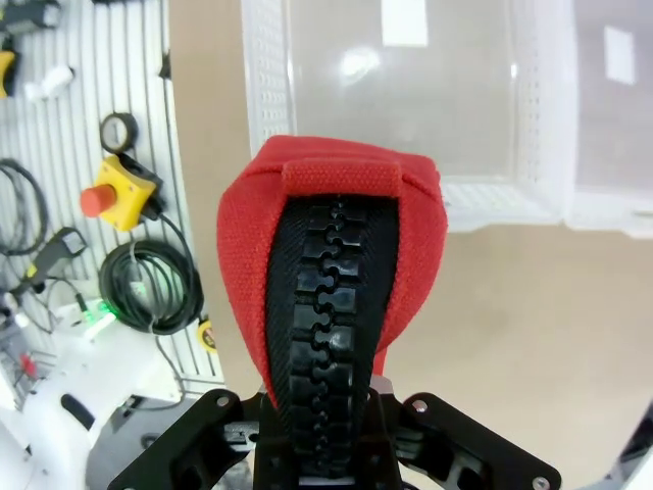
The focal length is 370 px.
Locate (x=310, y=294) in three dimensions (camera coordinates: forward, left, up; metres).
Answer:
(0.072, 0.003, -0.008)

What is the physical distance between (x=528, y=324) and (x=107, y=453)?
292.7 cm

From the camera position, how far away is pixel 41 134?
454 mm

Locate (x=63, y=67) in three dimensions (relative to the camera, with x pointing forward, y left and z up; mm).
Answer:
(394, 383, 268)

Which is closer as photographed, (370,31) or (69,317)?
(370,31)

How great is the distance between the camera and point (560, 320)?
0.327 meters

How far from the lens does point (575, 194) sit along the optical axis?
27.2cm

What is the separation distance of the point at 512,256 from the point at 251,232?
0.295 m

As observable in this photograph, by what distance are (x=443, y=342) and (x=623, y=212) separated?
0.211 metres

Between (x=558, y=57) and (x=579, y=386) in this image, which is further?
(x=579, y=386)

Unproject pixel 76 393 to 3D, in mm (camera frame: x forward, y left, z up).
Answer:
(392, 337, -190)

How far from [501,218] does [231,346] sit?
0.294 metres

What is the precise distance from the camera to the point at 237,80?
0.928ft

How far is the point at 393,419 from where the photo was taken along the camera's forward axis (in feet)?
0.325

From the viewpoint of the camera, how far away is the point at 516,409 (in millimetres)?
375

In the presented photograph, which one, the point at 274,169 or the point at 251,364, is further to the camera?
the point at 251,364

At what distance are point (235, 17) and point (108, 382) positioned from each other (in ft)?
1.596

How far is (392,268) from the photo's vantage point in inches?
3.13

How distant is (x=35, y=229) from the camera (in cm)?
51.4

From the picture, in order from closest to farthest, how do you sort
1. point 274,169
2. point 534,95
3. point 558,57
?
1. point 274,169
2. point 558,57
3. point 534,95

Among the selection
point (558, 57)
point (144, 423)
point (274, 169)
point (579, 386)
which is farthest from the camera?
point (144, 423)

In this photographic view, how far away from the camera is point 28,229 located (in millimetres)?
516

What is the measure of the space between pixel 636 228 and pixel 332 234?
275mm
